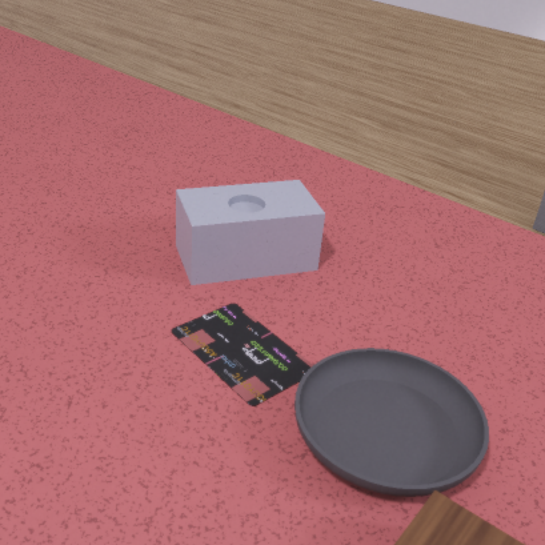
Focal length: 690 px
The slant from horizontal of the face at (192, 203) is 1°.
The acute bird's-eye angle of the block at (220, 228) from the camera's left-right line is 18°.
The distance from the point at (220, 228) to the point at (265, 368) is 4 inches.
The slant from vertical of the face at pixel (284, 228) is 0°.
